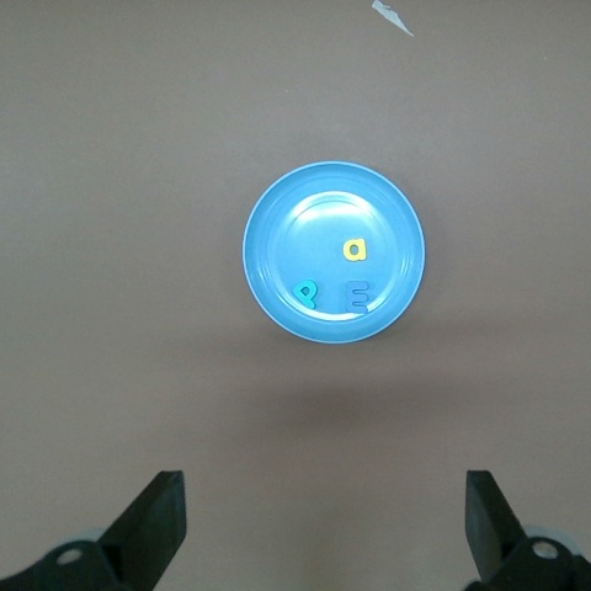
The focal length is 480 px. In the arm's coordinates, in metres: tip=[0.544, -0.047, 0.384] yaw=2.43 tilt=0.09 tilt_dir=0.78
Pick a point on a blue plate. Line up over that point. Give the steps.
Blue plate: pixel (333, 234)
Going straight down, the gripper lands at: (350, 294)
Offset right in the image ≈ -0.019 m
Offset up in the image ≈ 0.068 m
Image right, in the arm's axes = (cos(yaw), sin(yaw)) = (cos(2.43), sin(2.43)) = (-0.757, 0.653)
Image up, in the arm's axes = (-sin(yaw), cos(yaw)) = (-0.653, -0.757)
Move = offset right * image right + offset up * image up = -0.019 * (-0.757, 0.653) + 0.068 * (-0.653, -0.757) = (-0.030, -0.064) m
Goal = tip + move = (0.544, -0.047) + (-0.030, -0.064) = (0.514, -0.111) m
Distance to move = sqrt((-0.030)^2 + (-0.064)^2) = 0.071 m
Lined up before moving (within 0.02 m)? 0.071 >= 0.02, so no
